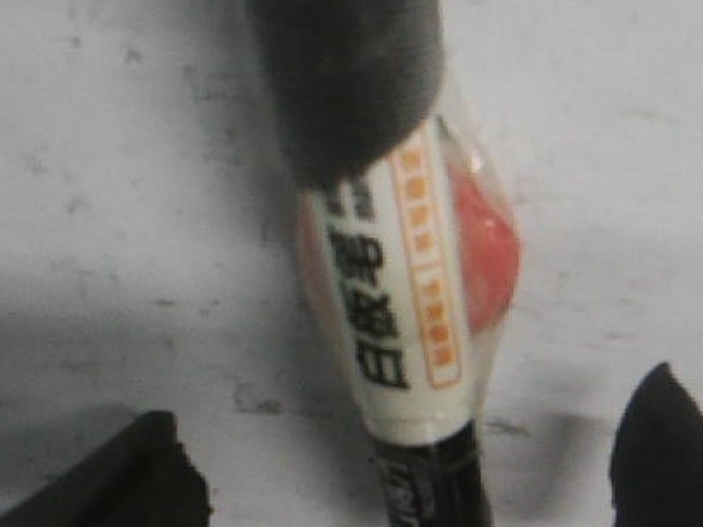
Camera-wise, the surface at (x=74, y=288) or the surface at (x=285, y=35), which is closer? surface at (x=285, y=35)
The white-and-black marker at pixel (x=417, y=390) vs the surface at (x=519, y=329), which is nearer the lens? white-and-black marker at pixel (x=417, y=390)
Between the surface at (x=199, y=350) and the white-and-black marker at pixel (x=417, y=390), how far is it? (Unit: inches) Leave out the unit. 1.8
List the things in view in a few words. marker, red item in clear plastic, dark grey cylindrical shape, gripper fingertips, scuffed pale surface
How far apart, point to point, are the surface at (x=285, y=35) and the surface at (x=555, y=341)? (Unit: inches) Leave out the unit. 2.7
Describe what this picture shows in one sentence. A blurry close-up shows a white and black marker with Chinese lettering lying over a red item that seems to be in clear plastic, on a scuffed pale surface, with a dark grey cylindrical shape at the top and dark gripper fingertips at the lower corners.
